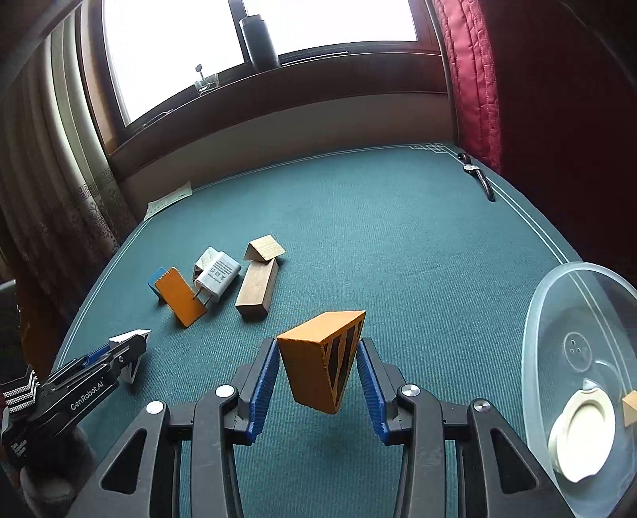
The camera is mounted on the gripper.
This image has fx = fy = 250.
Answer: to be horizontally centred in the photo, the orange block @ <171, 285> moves right.
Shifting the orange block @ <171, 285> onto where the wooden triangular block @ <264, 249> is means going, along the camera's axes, 95 mm to the right, 36 mm up and 24 mm forward.
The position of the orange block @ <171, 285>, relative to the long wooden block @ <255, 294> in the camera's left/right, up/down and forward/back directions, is 95 mm to the left, 7 mm up and 7 mm forward.
